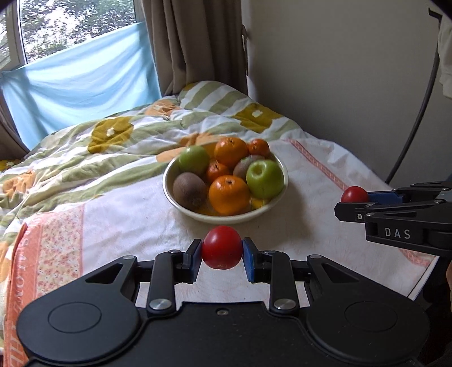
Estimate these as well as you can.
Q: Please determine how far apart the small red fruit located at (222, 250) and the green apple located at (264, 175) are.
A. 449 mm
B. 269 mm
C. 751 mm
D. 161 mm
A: D. 161 mm
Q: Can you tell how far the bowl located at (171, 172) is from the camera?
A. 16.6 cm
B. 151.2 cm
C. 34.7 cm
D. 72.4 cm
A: C. 34.7 cm
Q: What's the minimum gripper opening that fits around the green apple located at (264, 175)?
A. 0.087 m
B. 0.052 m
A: B. 0.052 m
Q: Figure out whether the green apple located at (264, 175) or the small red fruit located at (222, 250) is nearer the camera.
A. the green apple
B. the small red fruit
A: B. the small red fruit
